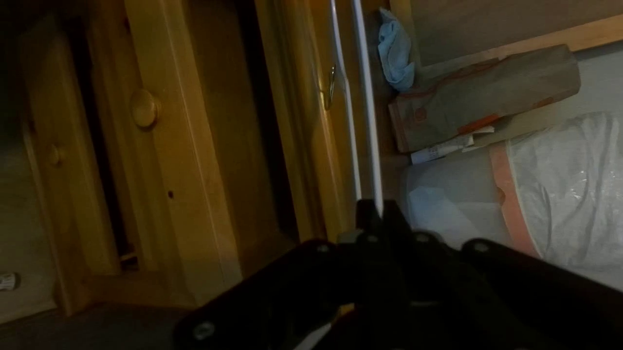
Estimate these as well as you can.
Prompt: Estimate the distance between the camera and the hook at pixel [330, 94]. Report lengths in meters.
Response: 0.458 meters

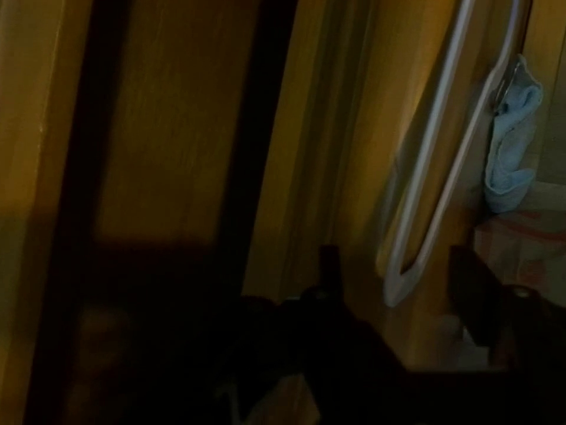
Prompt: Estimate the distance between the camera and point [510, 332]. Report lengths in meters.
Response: 0.098 meters

